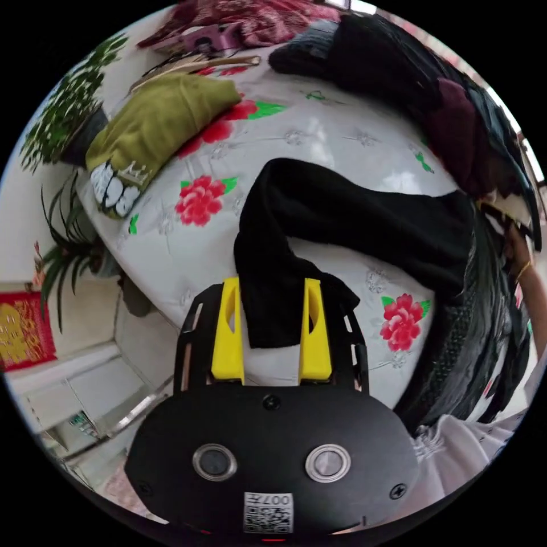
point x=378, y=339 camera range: 18.7 centimetres
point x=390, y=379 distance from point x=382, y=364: 3.9 centimetres
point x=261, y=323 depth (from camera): 19.0 centimetres
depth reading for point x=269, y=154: 19.6 centimetres
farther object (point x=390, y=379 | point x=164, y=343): point x=164, y=343
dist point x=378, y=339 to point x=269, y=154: 31.0 centimetres
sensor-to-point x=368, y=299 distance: 18.9 centimetres
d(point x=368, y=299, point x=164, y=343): 149.4 centimetres
